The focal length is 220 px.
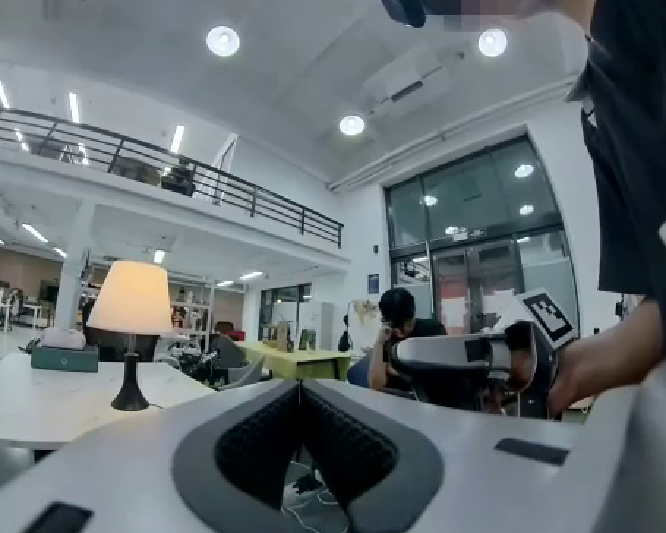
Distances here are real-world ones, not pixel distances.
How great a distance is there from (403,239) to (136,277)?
5.105 metres

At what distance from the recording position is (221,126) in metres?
3.811

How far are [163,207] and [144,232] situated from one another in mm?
975

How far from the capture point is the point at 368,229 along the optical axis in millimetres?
5359

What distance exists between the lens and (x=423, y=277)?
14.836 ft

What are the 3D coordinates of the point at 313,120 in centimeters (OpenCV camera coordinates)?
(-35.2, -341.7, 464.9)

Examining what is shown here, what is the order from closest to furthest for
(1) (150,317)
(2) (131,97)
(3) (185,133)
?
(1) (150,317), (2) (131,97), (3) (185,133)

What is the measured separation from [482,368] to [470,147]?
5353mm

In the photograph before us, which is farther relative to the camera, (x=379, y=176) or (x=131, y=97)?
(x=379, y=176)

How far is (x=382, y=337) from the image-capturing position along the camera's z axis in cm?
113.3

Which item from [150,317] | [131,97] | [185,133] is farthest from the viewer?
[185,133]

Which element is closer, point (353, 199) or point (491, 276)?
point (491, 276)

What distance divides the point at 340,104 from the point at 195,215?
3.846 metres

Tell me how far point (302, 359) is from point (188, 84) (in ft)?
16.768

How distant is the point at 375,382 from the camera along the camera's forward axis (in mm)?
1107

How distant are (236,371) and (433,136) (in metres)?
5.244

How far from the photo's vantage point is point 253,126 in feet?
14.032

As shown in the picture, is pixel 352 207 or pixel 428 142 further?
pixel 352 207

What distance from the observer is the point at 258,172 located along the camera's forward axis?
14.298 feet

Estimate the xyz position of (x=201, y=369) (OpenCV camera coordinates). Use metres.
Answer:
(-1.613, 1.307, 2.284)

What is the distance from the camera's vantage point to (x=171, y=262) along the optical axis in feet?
14.330

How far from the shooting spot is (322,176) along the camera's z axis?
18.716 ft

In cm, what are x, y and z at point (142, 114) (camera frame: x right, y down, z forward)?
(-395.9, -340.4, 316.4)
